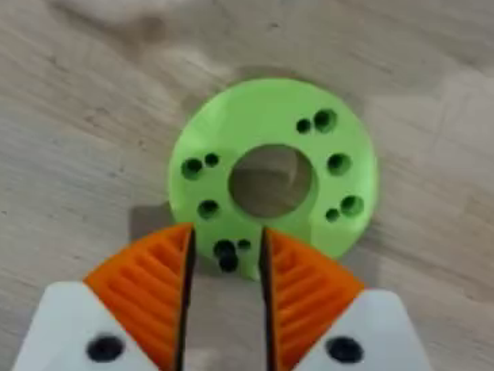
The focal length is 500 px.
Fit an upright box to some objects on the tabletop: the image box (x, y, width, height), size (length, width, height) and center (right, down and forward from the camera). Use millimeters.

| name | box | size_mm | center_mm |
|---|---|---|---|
| green plastic ring | [168, 79, 210, 200] | [88, 74, 52] | [14, -6, 212] |

